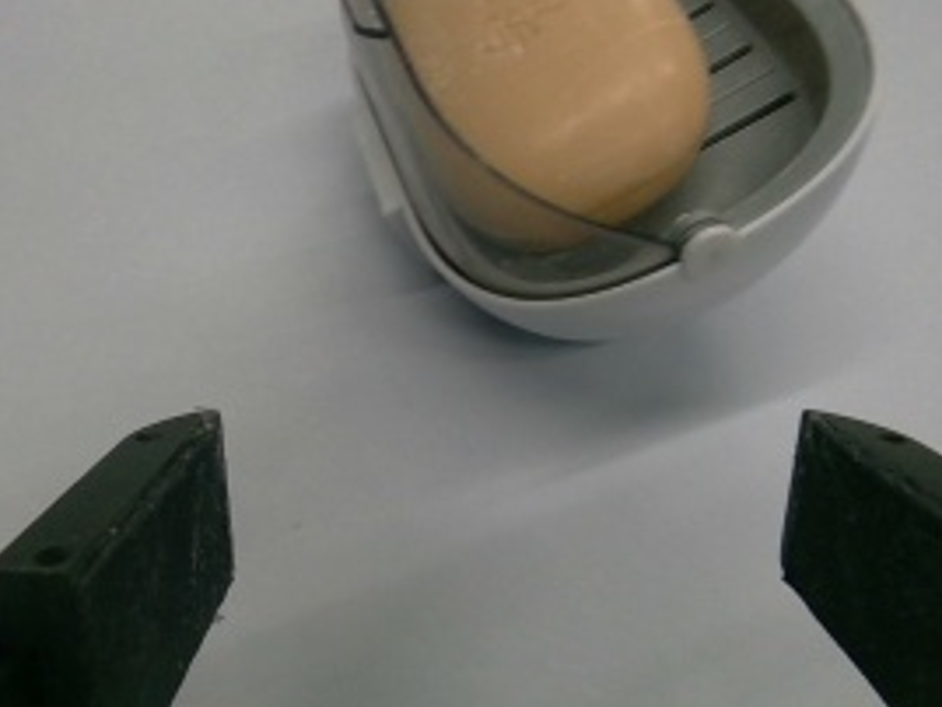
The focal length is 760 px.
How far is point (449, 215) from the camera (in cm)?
15.8
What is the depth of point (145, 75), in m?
0.222
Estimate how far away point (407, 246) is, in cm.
18.5
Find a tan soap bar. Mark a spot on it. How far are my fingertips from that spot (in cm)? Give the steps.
Where the fingertips would meet: at (492, 463), depth ≈ 11.4 cm
Tan soap bar: at (558, 71), depth ≈ 14.3 cm
Forward = object depth - fingertip depth = 14.3 - 11.4 = 2.9 cm
Right of the fingertips ≈ 1.5 cm
Down from the fingertips ≈ -7.2 cm
Distance = √(forward² + right² + down²) = √(2.9² + 1.5² + (-7.2)²) = 7.9 cm
